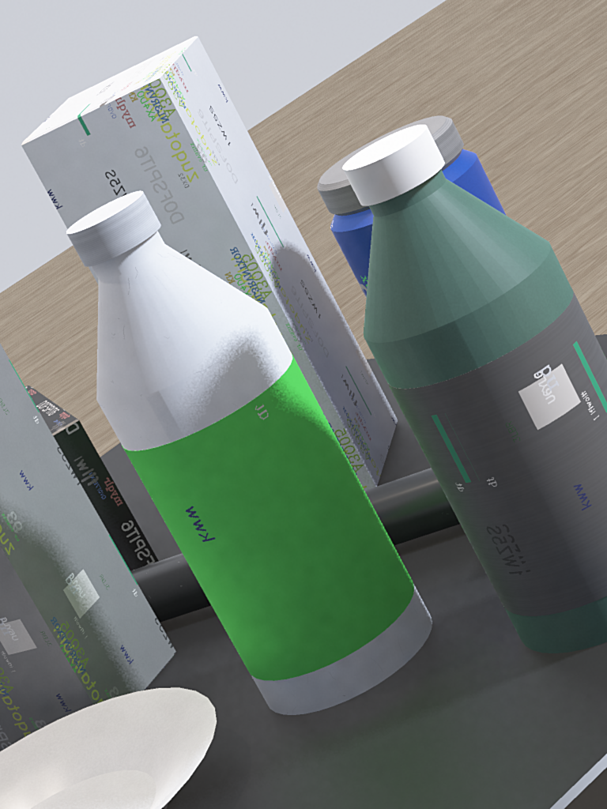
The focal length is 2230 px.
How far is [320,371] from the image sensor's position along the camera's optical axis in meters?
0.962

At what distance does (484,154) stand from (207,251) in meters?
3.684

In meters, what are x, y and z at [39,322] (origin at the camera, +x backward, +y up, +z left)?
(-5.244, 0.193, 0.621)

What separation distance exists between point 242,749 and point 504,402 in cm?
17.3

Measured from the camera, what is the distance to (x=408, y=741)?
0.731 meters

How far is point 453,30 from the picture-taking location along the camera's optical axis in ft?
20.339

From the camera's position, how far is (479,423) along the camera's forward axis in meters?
0.705

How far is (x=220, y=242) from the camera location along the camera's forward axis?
0.940m

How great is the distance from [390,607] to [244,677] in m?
0.089

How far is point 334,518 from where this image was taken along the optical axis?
30.47 inches

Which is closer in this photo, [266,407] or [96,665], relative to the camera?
[266,407]

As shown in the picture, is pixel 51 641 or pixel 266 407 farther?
pixel 51 641

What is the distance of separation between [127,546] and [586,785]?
1.318 ft

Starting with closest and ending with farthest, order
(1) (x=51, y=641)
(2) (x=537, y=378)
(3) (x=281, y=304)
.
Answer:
(2) (x=537, y=378) < (1) (x=51, y=641) < (3) (x=281, y=304)

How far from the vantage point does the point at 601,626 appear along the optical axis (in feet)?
2.378

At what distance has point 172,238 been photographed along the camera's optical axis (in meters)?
0.943

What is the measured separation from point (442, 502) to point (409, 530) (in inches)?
0.77

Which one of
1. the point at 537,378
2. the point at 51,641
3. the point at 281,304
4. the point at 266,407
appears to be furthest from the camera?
the point at 281,304

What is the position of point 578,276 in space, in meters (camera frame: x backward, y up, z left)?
(-3.467, 0.199, -0.428)

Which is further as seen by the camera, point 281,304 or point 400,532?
point 281,304

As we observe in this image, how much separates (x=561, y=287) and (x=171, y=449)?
0.146 m

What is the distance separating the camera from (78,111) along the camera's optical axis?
0.941 m

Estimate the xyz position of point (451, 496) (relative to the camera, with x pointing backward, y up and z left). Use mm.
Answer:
(-733, -30, -49)
